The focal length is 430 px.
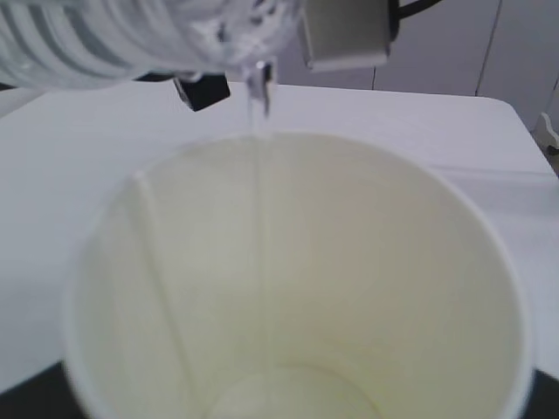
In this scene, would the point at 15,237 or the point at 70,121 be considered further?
the point at 70,121

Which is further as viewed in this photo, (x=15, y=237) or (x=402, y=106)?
(x=402, y=106)

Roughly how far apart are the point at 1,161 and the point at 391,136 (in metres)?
0.379

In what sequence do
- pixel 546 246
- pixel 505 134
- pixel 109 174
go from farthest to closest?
1. pixel 505 134
2. pixel 109 174
3. pixel 546 246

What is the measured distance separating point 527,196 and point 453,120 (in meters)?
0.156

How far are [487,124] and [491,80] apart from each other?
4.033 feet

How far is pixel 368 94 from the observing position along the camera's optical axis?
21.85 inches

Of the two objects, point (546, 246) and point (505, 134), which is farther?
point (505, 134)

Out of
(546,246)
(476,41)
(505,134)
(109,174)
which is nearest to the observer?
(546,246)

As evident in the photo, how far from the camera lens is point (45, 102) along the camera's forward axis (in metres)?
0.517

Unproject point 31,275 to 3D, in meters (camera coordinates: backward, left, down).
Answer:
(-0.279, 0.159, 0.051)

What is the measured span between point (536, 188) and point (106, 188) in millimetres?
366

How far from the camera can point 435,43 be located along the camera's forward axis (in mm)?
1470

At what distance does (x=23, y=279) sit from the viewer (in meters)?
0.276

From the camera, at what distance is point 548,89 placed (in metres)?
1.560

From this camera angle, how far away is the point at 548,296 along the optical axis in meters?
0.268

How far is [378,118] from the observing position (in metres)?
0.491

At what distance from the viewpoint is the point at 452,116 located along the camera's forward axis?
0.499m

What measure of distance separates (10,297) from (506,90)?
1.692 metres

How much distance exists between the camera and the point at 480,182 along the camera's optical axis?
1.240ft

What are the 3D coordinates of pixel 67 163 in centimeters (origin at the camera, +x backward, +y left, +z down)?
(-39.7, 19.4, -2.9)

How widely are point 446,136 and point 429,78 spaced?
1194mm

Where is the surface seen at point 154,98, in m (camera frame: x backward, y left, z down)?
(-0.535, 0.156, -0.121)
